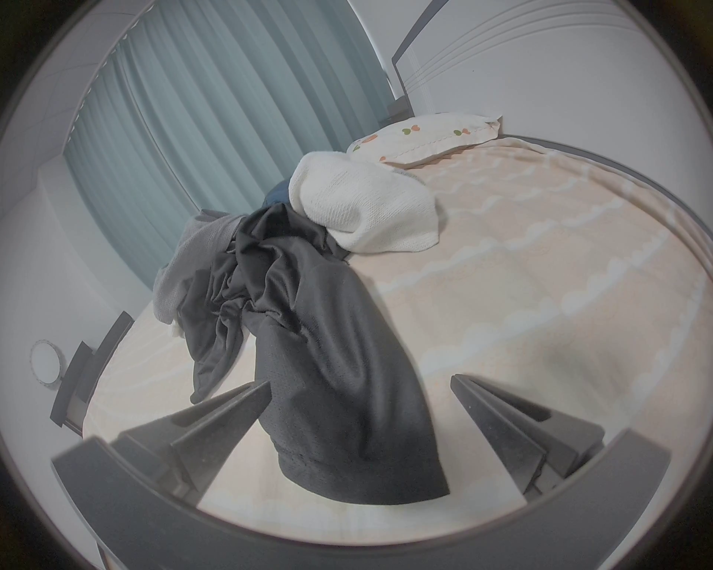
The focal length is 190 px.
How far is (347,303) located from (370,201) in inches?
3.89

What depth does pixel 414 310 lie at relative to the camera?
138 mm

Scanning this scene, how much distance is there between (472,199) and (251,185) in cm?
151.5

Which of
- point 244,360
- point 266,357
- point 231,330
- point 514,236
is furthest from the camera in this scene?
point 231,330

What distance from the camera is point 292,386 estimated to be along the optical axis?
10.2 cm

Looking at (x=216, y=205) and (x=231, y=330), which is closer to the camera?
(x=231, y=330)

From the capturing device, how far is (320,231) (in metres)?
0.213

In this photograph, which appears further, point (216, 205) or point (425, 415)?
point (216, 205)

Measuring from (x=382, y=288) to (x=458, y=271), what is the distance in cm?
6.6

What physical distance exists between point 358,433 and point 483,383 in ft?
0.218

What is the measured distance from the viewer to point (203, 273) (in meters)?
0.237

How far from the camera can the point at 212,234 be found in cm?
24.1

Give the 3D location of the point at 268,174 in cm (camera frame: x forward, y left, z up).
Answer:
(119.5, 63.0, 79.6)

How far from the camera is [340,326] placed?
0.409 feet

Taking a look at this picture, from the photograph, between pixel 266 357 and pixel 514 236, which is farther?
pixel 514 236

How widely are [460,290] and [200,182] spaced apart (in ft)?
6.033

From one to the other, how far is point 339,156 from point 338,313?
17.3 cm

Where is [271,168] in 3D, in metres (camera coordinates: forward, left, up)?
(1.170, 0.597, 0.827)

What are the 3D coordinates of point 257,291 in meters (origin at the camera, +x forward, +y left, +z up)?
(0.190, 0.104, -0.006)

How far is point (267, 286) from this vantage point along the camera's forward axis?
0.579ft

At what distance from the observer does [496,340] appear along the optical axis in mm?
96

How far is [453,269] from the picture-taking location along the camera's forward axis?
0.490 ft

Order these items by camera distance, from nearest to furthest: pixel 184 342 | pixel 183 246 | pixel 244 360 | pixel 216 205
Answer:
1. pixel 244 360
2. pixel 183 246
3. pixel 184 342
4. pixel 216 205
